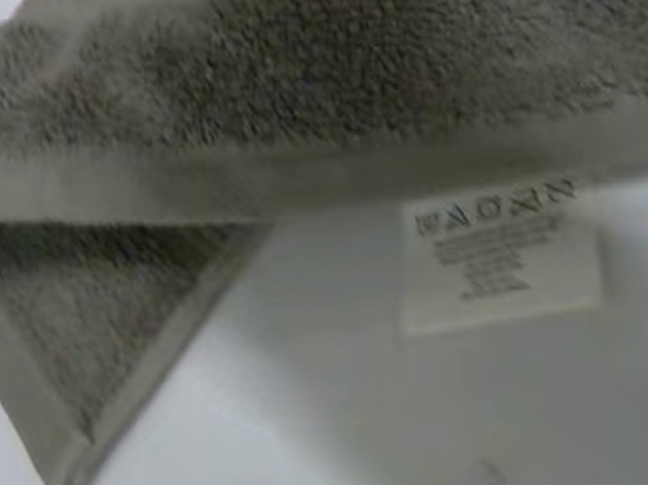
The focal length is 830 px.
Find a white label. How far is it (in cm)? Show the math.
Position in the image: (502, 255)
Edges: (408, 268), (597, 243)
Span in the image = √((597 − 408)² + (268 − 243)²) = 191 px
Physical span ≈ 4.3 cm
Depth = focal length × physical span / span in the image = 830 × 4.3 / 191 = 18.7 cm
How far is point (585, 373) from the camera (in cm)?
15.7
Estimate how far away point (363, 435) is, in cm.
17.9
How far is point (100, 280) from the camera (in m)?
0.24
